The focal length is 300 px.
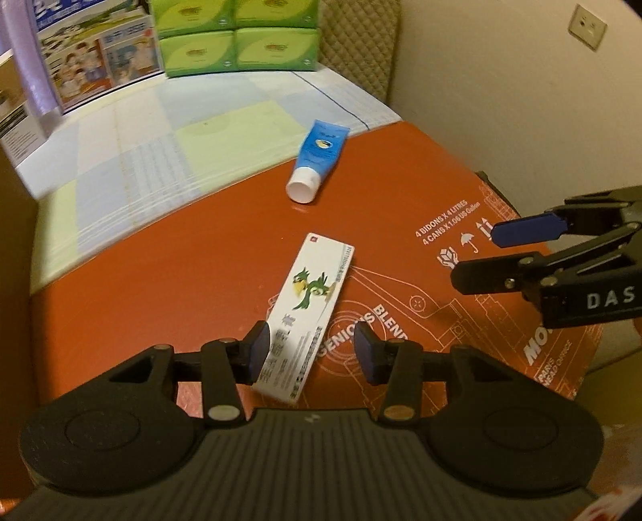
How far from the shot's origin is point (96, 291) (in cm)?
22.0

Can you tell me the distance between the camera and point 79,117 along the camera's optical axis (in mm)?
361

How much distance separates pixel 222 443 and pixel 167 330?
18.8 cm

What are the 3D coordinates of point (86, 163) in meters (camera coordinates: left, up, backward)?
(0.303, 0.121, -0.302)

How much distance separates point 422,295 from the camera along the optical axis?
0.796 ft

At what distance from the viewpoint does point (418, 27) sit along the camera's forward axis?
65.6 cm

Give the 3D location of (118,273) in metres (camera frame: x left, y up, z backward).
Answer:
(0.177, -0.017, -0.232)

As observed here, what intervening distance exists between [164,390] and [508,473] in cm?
8.3

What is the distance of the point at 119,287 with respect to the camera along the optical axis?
225 millimetres

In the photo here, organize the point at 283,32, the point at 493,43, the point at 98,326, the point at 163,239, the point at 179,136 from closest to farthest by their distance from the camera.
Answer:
the point at 98,326 → the point at 163,239 → the point at 179,136 → the point at 283,32 → the point at 493,43

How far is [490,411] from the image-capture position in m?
0.054

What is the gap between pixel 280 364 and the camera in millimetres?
181

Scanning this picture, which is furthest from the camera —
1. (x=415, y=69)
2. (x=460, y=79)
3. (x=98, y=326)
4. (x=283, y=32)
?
(x=415, y=69)

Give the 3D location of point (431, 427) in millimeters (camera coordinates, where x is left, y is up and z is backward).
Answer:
(-26, -37, -53)

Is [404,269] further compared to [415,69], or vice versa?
[415,69]

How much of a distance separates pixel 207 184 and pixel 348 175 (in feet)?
0.491

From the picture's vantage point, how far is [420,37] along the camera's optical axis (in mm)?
675

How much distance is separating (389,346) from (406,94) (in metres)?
0.971

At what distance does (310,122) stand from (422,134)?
156mm

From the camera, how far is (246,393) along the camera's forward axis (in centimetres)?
18.8

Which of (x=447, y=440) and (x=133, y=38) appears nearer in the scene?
(x=447, y=440)

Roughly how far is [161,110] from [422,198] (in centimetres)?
38.0

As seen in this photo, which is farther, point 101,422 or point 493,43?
point 493,43
